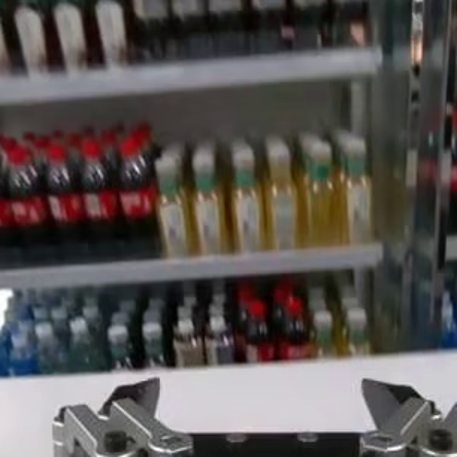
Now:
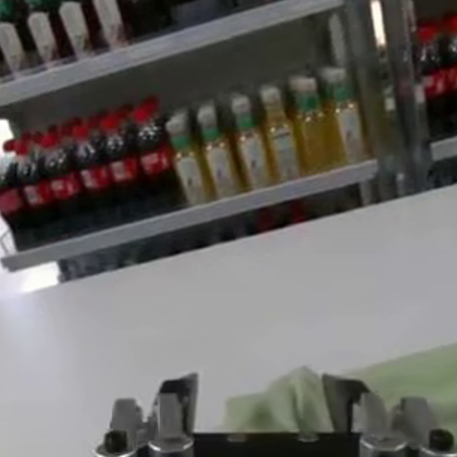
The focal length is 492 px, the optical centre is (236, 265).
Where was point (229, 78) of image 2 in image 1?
[235, 119]
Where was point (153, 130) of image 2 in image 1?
[139, 166]
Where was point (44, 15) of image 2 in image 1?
[35, 14]
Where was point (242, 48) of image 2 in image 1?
[255, 89]
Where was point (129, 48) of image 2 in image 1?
[129, 71]
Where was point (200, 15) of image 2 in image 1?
[217, 51]
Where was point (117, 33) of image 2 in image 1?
[118, 52]
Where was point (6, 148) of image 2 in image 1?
out of view
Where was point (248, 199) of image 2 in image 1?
[235, 263]
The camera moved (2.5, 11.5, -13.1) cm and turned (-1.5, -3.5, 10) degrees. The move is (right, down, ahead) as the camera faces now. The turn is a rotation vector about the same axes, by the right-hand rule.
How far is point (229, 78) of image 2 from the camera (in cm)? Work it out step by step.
Match in image 1: (235, 119)
Lens distortion: small
Corrected for the turn = (235, 119) rotated by (1.5, 3.5, -10) degrees = (238, 105)
Parallax in y = 105 - 78 = 27 px
Pixels from centre = 105 - 265 = -160 px
Depth = (focal length · move down - pixels from centre · move ahead) / parallax = (492 · 11.5 - (-160) · (-13.1)) / 27 = (5658 - 2096) / 27 = 3562 / 27 = 131.9 cm
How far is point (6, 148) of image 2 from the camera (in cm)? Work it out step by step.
Match in image 1: out of view, so can't triangulate
Depth by eye ≈ 119.3 cm
